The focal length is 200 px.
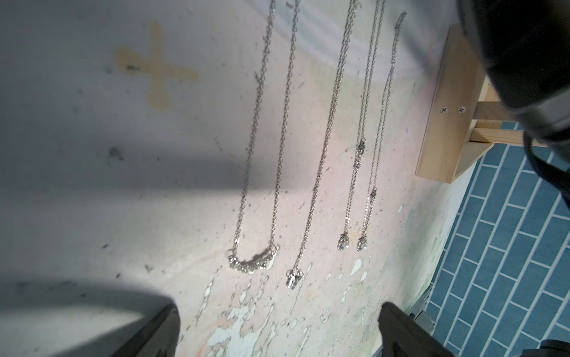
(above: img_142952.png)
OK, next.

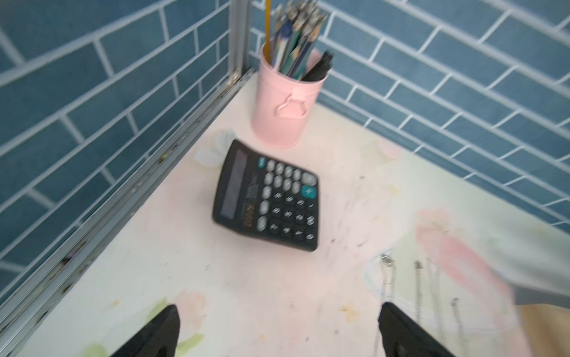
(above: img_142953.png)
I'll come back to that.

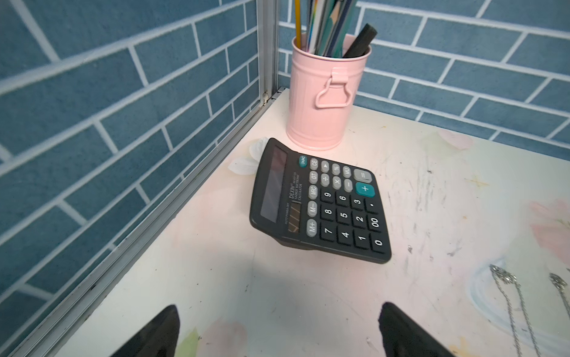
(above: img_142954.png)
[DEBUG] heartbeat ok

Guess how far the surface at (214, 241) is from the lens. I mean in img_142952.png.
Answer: 98 mm
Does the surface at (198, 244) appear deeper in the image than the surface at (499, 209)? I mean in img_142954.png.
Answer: no
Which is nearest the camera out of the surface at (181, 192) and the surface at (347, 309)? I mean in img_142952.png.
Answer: the surface at (181, 192)
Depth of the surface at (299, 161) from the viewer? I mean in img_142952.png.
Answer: 123 mm
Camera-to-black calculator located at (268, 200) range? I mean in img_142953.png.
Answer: 269 mm
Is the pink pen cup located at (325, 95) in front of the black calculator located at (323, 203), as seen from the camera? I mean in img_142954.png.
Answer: no
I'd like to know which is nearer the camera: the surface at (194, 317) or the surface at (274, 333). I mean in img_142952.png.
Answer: the surface at (194, 317)
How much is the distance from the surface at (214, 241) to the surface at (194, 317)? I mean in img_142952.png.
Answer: 40 mm
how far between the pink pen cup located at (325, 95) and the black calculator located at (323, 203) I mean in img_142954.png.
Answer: 123 mm
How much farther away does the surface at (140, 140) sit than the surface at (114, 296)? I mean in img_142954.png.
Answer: 80 mm
